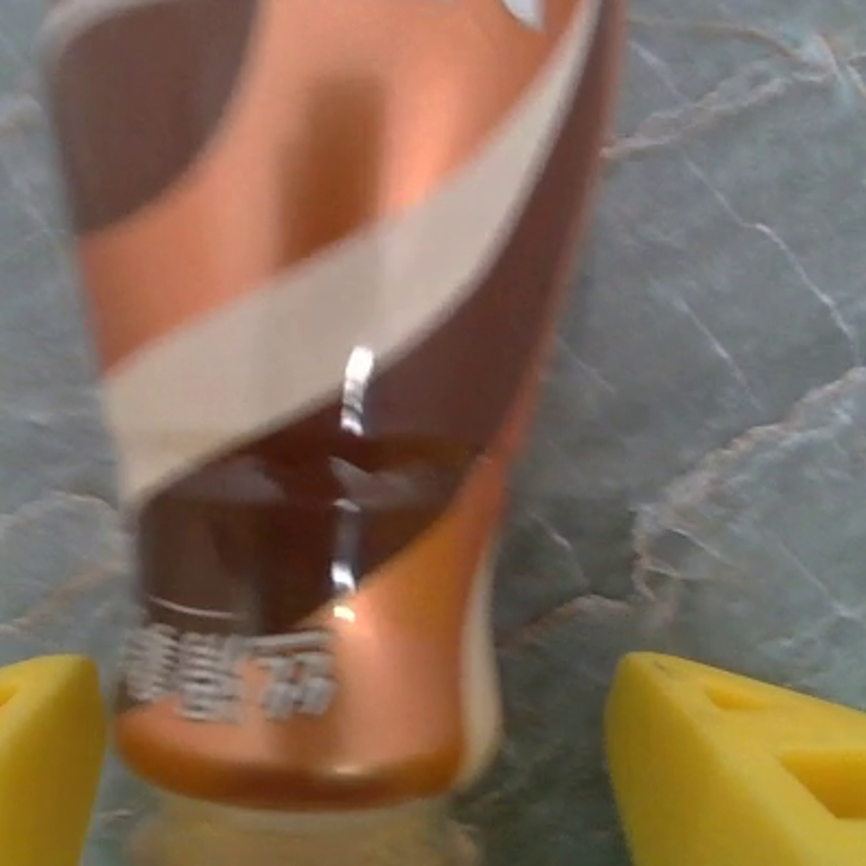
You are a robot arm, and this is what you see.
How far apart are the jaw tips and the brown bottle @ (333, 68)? 0.066 metres.
